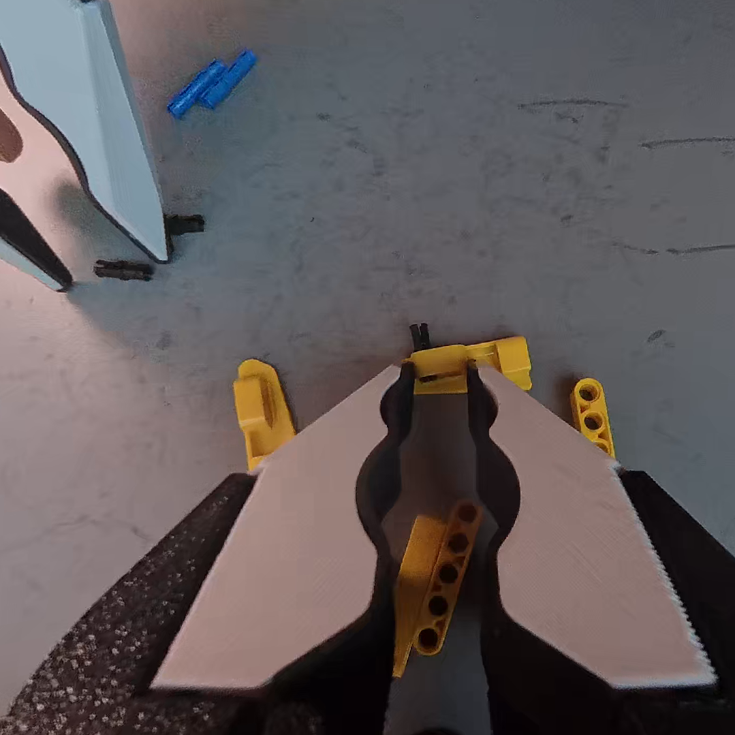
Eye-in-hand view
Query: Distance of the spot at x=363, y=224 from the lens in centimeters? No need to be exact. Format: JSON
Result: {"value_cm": 18}
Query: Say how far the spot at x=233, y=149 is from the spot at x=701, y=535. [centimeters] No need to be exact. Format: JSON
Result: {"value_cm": 18}
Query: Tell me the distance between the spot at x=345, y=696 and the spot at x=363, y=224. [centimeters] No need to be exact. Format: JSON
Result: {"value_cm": 14}
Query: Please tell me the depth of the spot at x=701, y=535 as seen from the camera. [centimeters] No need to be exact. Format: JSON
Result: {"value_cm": 7}
